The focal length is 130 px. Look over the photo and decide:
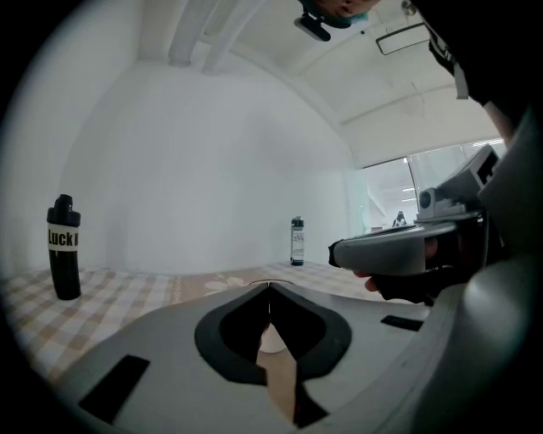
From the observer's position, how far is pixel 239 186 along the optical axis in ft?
1.929

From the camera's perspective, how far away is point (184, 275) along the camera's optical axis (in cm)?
39.6

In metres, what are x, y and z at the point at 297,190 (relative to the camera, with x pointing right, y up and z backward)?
(0.172, 0.170, -0.839)

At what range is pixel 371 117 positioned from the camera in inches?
65.99

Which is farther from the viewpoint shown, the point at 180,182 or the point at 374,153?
the point at 374,153

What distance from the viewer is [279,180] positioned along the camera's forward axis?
748mm

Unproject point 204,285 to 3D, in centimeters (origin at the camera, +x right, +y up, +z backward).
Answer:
(-21.0, -21.7, -34.0)

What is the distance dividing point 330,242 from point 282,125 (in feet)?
3.402

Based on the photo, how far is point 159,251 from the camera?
36.2 cm

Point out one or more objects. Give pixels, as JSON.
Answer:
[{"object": "cup", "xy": [271, 340]}]

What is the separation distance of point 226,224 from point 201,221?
0.103 m

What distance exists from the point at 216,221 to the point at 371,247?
523 millimetres

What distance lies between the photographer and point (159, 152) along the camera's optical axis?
1.241ft

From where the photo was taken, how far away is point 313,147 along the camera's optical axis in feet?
3.483

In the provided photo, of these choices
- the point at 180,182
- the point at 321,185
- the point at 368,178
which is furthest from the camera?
the point at 368,178

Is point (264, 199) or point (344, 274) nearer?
point (344, 274)

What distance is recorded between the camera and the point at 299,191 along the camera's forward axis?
0.856m

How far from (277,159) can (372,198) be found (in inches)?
109.28
